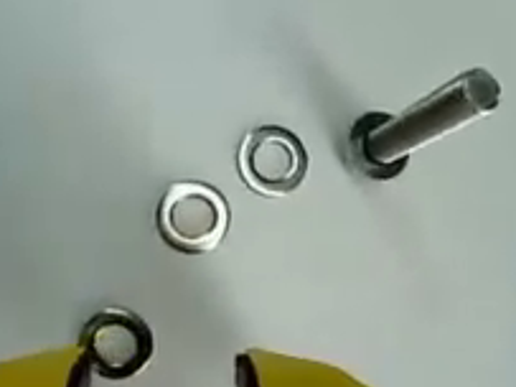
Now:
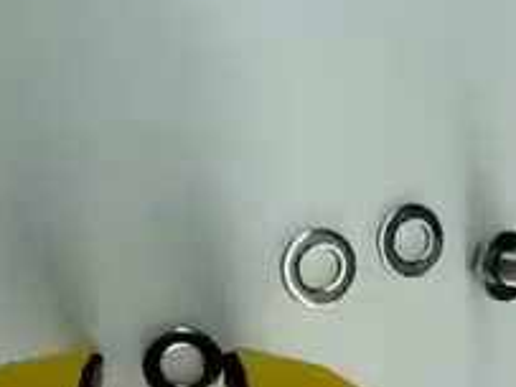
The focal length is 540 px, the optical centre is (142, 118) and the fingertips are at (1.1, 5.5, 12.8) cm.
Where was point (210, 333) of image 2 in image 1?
[123, 308]
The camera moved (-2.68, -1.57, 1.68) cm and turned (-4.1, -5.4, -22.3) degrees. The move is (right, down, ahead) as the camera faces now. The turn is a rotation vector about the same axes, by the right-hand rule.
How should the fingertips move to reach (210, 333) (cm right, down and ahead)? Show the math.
Match in image 1: (123, 308)
Lens distortion: too large to triangulate
Depth: about 12.6 cm
Right of the camera: about 1.7 cm
Down from the camera: about 5.3 cm
From the fingertips = (right, down, depth) - fingertips = (1.7, 5.3, 12.6) - (1.1, 5.5, 12.8) = (0.6, -0.2, -0.2) cm
Would closing now pinch that exact spot? yes
